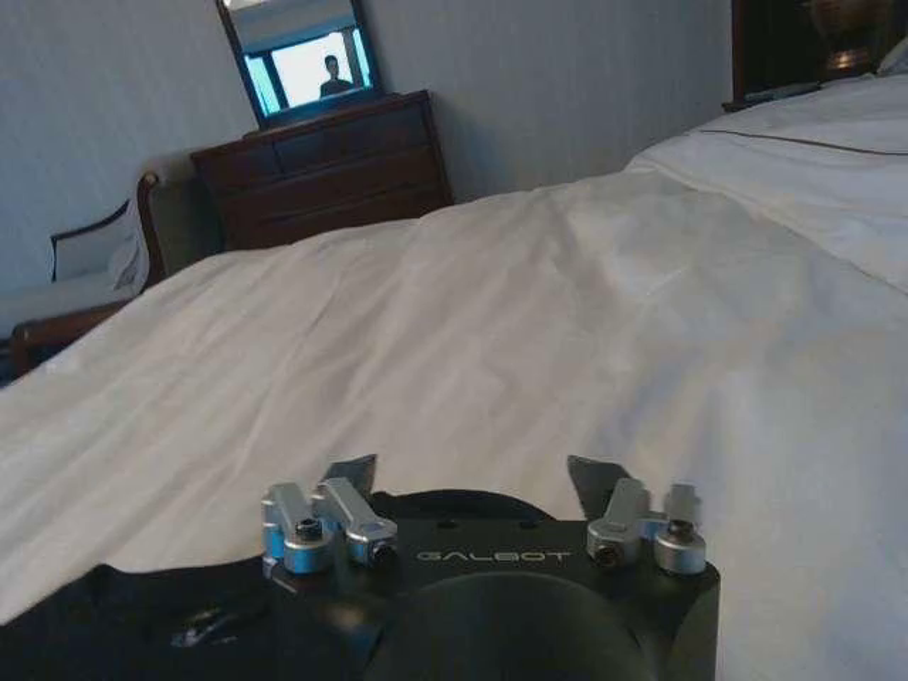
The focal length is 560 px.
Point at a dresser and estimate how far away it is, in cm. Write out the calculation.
Location: (358, 166)
Edge pixels: (218, 209), (439, 146)
Size in pixels = √((439 − 218)² + (209 − 146)²) = 230 px
Physical size ≈ 110.7 cm
Depth = focal length × physical size ÷ size in pixels = 560 × 110.7 ÷ 230 = 269.5 cm
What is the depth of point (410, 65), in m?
2.846
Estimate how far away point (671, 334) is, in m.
0.470
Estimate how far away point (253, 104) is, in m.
2.872
